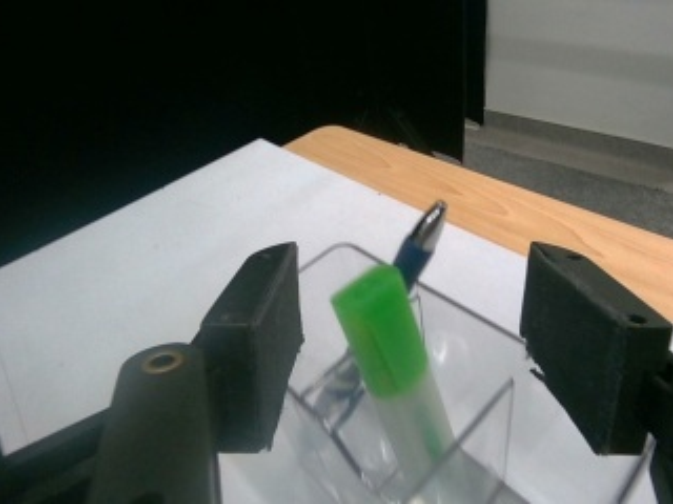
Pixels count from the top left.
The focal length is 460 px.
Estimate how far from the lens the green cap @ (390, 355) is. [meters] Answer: 0.142
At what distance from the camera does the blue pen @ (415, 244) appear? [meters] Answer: 0.153
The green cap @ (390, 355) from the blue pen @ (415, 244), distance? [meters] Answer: 0.038
